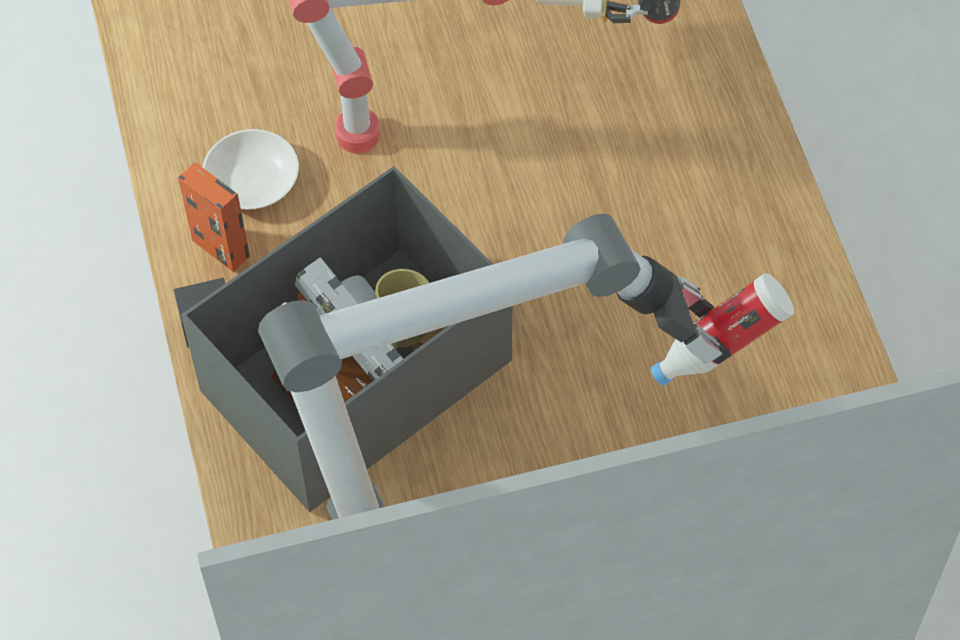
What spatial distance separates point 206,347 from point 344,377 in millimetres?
204

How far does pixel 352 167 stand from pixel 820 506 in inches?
37.49

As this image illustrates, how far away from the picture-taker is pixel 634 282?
109.42 inches

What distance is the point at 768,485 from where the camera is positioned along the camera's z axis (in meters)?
2.831

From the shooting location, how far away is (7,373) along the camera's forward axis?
13.136 ft

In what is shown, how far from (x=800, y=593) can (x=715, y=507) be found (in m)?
0.409

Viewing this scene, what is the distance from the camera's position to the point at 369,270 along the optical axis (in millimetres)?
3328

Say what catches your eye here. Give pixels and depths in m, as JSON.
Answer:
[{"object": "bottle", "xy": [731, 326], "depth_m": 2.890}, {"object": "bowl", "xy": [254, 166], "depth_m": 3.430}]

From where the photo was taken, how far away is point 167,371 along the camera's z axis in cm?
400.2

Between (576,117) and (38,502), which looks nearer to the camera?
(576,117)

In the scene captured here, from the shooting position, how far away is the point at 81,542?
12.574ft

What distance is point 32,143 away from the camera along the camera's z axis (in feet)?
13.977

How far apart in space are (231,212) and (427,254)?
0.294 meters

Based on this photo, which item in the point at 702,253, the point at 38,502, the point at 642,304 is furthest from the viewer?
the point at 38,502

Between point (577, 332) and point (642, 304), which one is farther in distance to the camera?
point (577, 332)

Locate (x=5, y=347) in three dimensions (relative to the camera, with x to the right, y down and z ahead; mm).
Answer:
(-867, 50, 4031)

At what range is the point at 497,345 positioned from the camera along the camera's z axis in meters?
3.180

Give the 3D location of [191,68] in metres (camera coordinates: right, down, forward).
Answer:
(-0.462, -0.403, 3.532)
